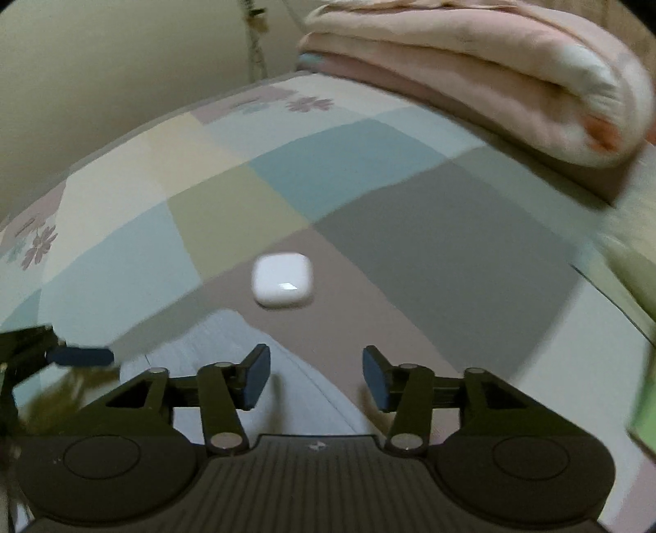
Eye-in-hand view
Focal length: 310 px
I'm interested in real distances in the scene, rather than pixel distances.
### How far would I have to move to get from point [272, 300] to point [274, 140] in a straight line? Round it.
31 cm.

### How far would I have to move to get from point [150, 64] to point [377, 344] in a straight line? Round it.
137 cm.

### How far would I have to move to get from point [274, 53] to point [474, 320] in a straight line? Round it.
150 cm.

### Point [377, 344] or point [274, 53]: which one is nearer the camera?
Point [377, 344].

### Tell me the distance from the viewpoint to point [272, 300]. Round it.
24 cm.

